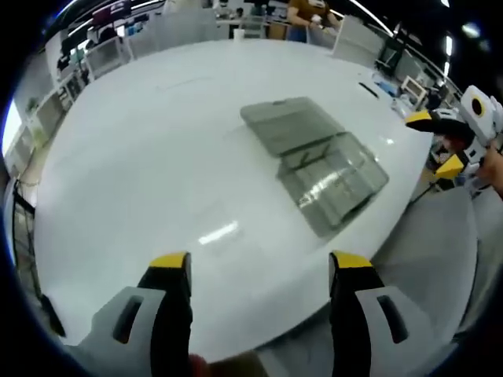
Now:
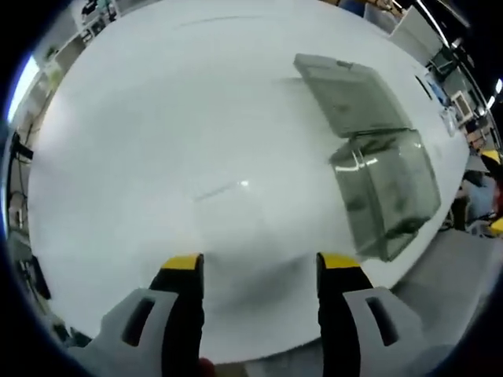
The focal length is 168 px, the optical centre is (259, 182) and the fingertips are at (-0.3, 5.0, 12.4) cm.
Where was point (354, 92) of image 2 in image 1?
[291, 121]
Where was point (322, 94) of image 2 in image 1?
[260, 133]
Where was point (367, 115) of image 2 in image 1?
[300, 136]
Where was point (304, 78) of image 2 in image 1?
[248, 124]
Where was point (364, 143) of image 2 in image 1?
[299, 157]
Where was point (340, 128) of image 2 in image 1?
[276, 152]
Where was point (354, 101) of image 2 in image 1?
[290, 128]
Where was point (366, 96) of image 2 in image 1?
[302, 120]
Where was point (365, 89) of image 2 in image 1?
[301, 115]
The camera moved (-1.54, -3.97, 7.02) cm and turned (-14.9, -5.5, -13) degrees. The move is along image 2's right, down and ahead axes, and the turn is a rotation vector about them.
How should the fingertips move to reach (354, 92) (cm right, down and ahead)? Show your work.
Same point in image 1: (291, 121)
Lens distortion: too large to triangulate
Depth ~ 17.6 cm
Right of the camera ~ 13.0 cm
Down from the camera ~ -12.3 cm
Offset = (right, down, depth) - fingertips = (13.0, -12.3, 17.6) - (-0.3, 5.0, 12.4) = (13.3, -17.3, 5.2) cm
If I closed now, would that point be between the fingertips? no
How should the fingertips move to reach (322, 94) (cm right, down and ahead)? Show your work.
Same point in image 1: (260, 133)
Lens distortion: too large to triangulate
Depth ~ 14.1 cm
Right of the camera ~ 6.3 cm
Down from the camera ~ -8.7 cm
Offset = (right, down, depth) - fingertips = (6.3, -8.7, 14.1) - (-0.3, 5.0, 12.4) = (6.6, -13.7, 1.7) cm
If I closed now, would that point be between the fingertips? no
